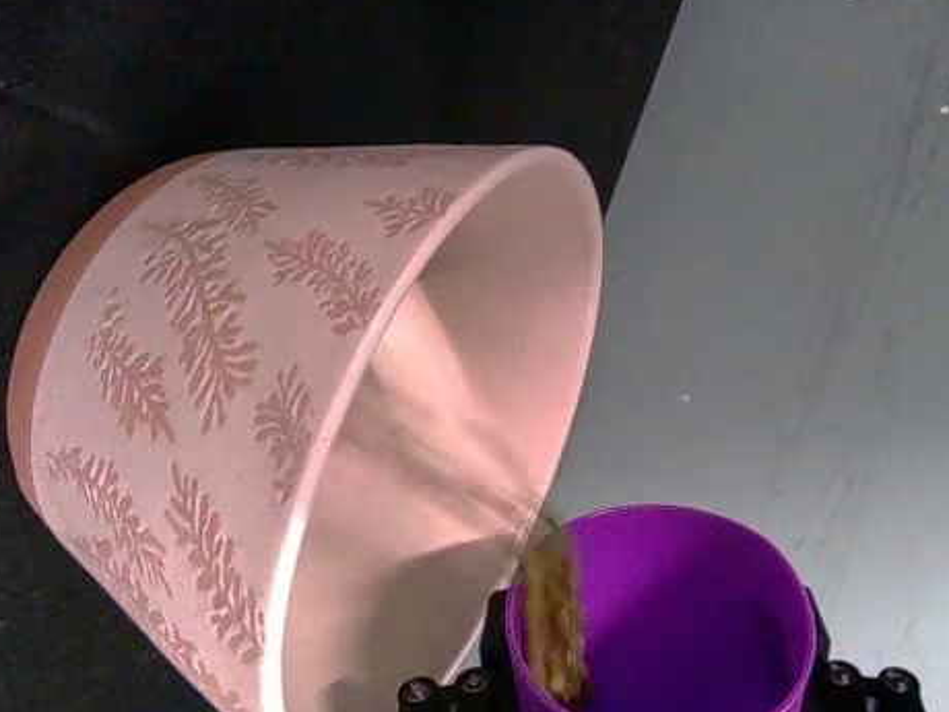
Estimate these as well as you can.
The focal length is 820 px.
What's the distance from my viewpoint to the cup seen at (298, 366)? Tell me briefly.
About 119 millimeters.
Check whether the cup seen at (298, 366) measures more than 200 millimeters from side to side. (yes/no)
no
